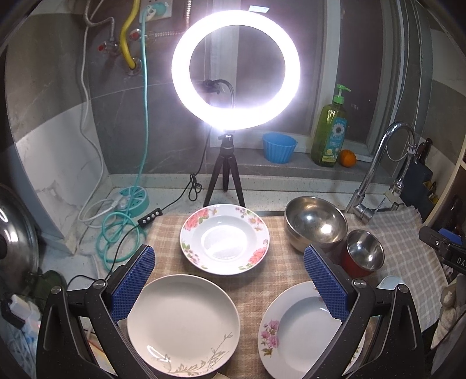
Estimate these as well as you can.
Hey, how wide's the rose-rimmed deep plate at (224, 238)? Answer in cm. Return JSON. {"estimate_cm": 17.4}
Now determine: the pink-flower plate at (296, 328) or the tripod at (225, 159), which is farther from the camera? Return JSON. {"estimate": "tripod"}
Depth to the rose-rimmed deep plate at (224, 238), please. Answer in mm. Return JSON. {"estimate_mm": 371}
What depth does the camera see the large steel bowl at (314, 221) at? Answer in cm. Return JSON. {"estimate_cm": 37.4}
